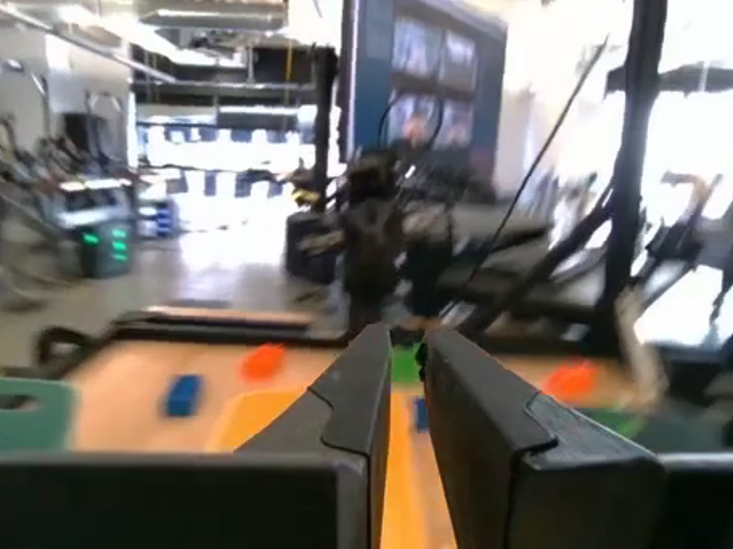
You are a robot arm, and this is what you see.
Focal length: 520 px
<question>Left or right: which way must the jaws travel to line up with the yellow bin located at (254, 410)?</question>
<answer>From what I can see, left.</answer>
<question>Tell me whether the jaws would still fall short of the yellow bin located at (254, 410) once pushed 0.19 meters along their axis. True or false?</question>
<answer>True</answer>
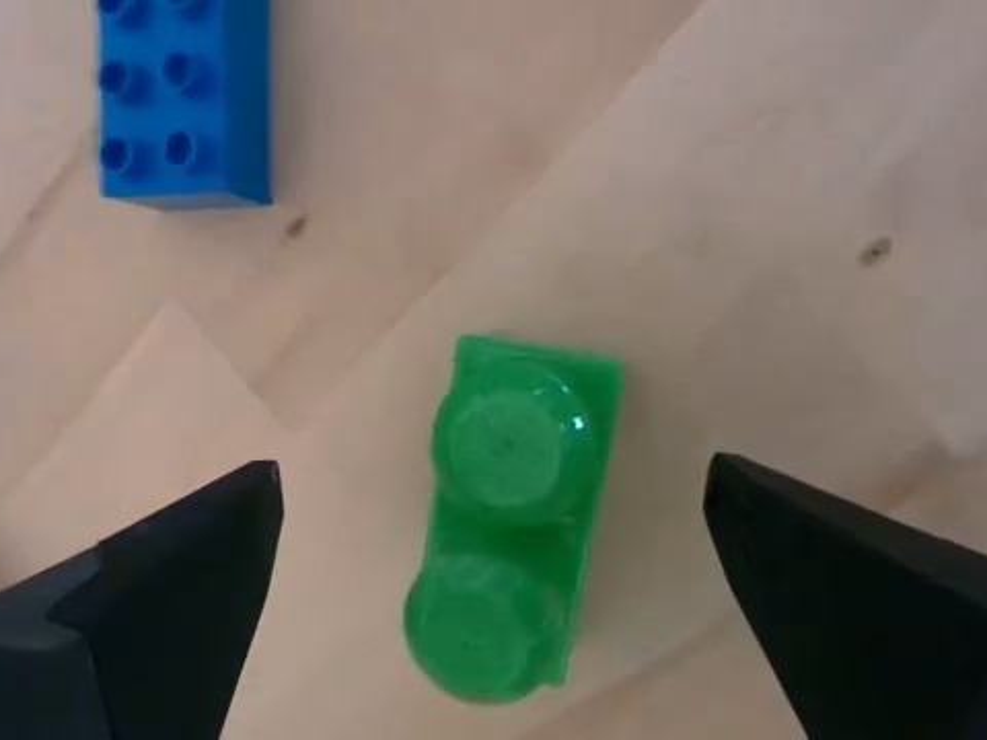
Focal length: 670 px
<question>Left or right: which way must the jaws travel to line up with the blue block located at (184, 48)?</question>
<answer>From what I can see, left.</answer>
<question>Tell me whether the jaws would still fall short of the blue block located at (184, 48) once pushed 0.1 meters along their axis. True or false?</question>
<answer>False</answer>
